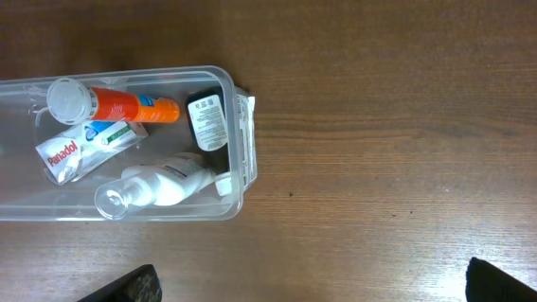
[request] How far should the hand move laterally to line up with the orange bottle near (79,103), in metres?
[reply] left 0.167 metres
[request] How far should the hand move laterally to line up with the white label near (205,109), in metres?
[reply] left 0.100 metres
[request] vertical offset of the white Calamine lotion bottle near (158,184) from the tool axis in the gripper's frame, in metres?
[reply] down 0.052 metres
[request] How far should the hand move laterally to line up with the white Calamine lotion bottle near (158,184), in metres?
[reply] left 0.125 metres
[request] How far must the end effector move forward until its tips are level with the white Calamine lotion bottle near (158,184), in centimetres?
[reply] 16.6 centimetres
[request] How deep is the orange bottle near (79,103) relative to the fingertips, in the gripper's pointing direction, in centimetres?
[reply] 15.5 centimetres
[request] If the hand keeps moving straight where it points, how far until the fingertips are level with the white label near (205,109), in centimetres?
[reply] 24.1 centimetres
